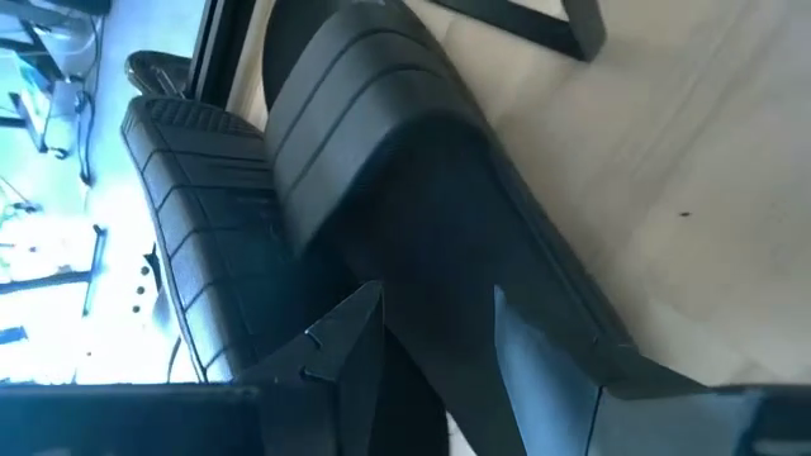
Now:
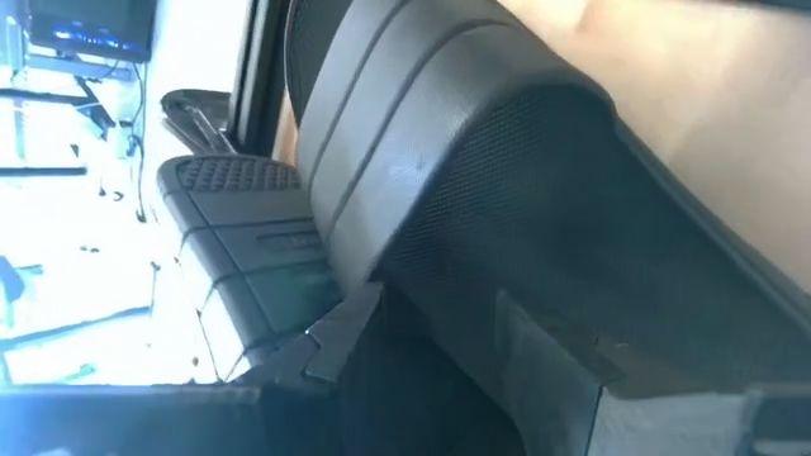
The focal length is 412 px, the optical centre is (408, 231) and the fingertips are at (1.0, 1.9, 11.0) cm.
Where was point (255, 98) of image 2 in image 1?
[212, 65]
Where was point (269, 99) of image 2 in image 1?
[224, 67]
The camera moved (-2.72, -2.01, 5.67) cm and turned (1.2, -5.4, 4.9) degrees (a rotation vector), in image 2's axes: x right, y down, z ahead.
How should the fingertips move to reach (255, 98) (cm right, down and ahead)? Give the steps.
Same point in image 1: (212, 65)
Lens distortion: small
Without the rotation = (212, 65) rotated by (-1.2, 5.4, -4.9) degrees = (247, 96)
Parallax in x = 247 − 255 = -8 px, too small to triangulate
Depth ≈ 22.0 cm
Right of the camera ≈ -8.3 cm
Down from the camera ≈ -7.2 cm
From the fingertips = (right, down, depth) − fingertips = (-8.3, -7.2, 22.0) − (1.0, 1.9, 11.0) = (-9.3, -9.1, 11.0) cm
Would closing now pinch that exact spot? no
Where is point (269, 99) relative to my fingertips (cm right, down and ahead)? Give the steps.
Same point in image 1: (224, 67)
Lens distortion: small, but the parallax is too slight for a reliable depth
Depth ≈ 22.3 cm
Right of the camera = (x − centre x) × depth ÷ focal length = (269 − 408) × 22.3 ÷ 412 = -7.5 cm
Down from the camera = (y − centre y) × depth ÷ focal length = (99 − 231) × 22.3 ÷ 412 = -7.1 cm
From the fingertips = (right, down, depth) − fingertips = (-7.5, -7.1, 22.3) − (1.0, 1.9, 11.0) = (-8.5, -9.0, 11.3) cm
Would closing now pinch that exact spot? no
